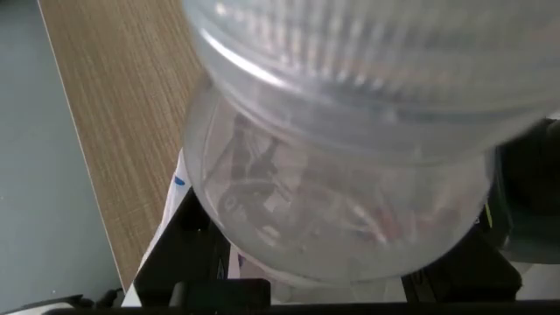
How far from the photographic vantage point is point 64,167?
2.982ft

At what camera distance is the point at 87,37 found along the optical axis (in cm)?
23.1

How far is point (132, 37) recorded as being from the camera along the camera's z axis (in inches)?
9.12

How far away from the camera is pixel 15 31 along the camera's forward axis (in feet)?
3.538

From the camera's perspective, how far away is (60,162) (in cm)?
90.6

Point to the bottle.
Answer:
[340, 175]

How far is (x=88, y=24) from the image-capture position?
0.235 meters
